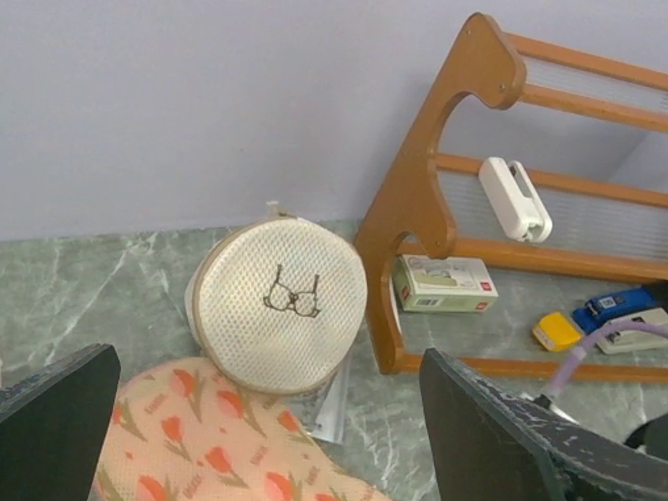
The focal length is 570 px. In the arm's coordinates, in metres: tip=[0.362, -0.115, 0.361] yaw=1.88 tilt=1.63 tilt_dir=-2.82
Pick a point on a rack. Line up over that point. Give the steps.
Rack: pixel (409, 226)
Going straight down, the gripper lands: below the picture
Offset right in the picture ~ 0.172 m
Offset up in the picture ~ 0.343 m
Picture right, in the arm's axes = (cos(yaw), sin(yaw)) = (cos(1.88), sin(1.88)) = (-0.304, 0.953)
Picture up, in the arm's axes = (-sin(yaw), cos(yaw)) = (-0.953, -0.304)
Move = offset right * picture right + offset up * picture up = 0.172 * (-0.304, 0.953) + 0.343 * (-0.953, -0.304) = (-0.379, 0.060) m
New position = tip + move = (0.362, -0.115) + (-0.379, 0.060) = (-0.017, -0.055) m
Distance to move = sqrt((-0.379)**2 + 0.060**2) = 0.384 m
Lined up to begin with (within 0.02 m)? 0.384 >= 0.02, so no
